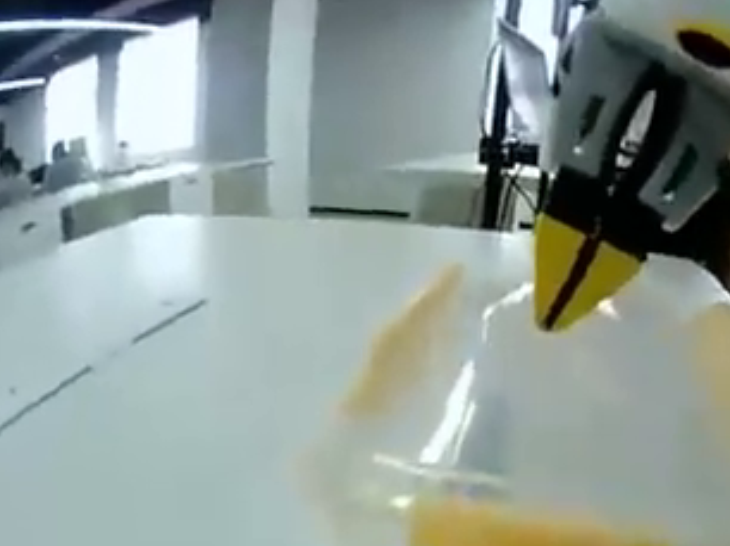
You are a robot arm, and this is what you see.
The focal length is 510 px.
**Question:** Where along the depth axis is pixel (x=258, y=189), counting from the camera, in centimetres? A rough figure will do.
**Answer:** 403 cm

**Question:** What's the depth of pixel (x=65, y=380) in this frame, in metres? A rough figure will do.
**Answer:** 0.35 m

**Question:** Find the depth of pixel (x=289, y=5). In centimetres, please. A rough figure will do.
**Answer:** 392 cm

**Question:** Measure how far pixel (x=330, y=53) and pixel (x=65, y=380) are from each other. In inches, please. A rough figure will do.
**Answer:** 194 in

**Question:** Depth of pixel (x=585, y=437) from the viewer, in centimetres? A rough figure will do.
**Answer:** 25 cm

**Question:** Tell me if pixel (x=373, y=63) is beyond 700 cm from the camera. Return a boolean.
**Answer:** false

